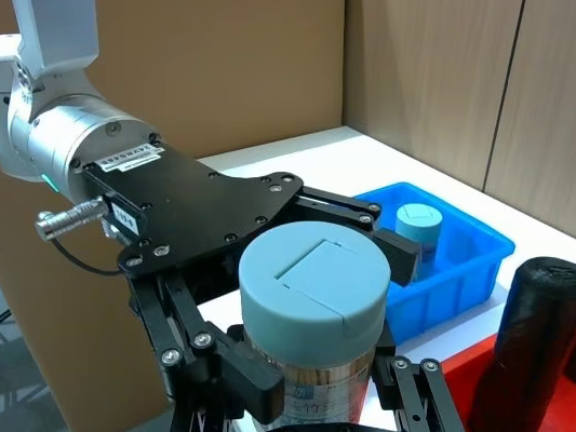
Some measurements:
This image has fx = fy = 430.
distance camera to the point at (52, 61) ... 7.9 inches
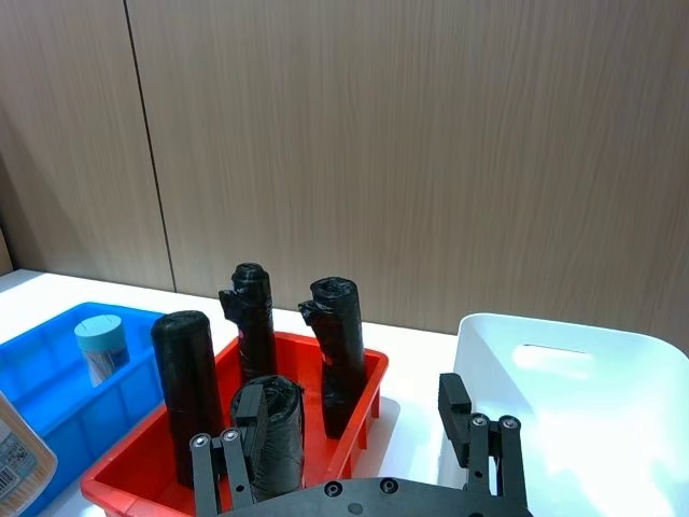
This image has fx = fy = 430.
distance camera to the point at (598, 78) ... 18.2 inches
